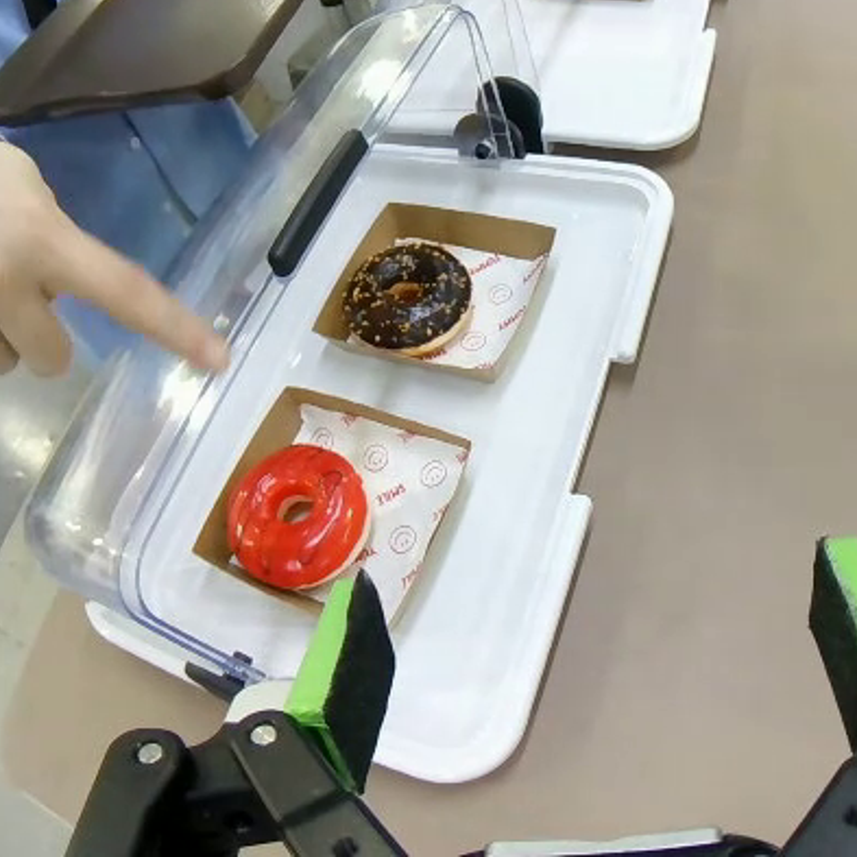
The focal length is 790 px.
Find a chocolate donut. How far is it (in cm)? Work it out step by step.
Pixel: (408, 295)
Endpoints: (343, 298), (469, 298)
Apparent span = 469 - 343 = 126 px
Real span ≈ 9.1 cm
Distance from the camera = focal length · real span / apparent span = 790 · 9.1 / 126 = 57.1 cm
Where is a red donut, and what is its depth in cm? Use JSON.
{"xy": [297, 552], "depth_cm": 43.8}
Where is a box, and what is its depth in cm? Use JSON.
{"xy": [520, 240], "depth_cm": 58.2}
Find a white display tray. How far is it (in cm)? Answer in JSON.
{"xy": [476, 626], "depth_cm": 43.2}
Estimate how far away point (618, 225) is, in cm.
59.0
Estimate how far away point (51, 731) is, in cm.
42.1
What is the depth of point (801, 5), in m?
0.763
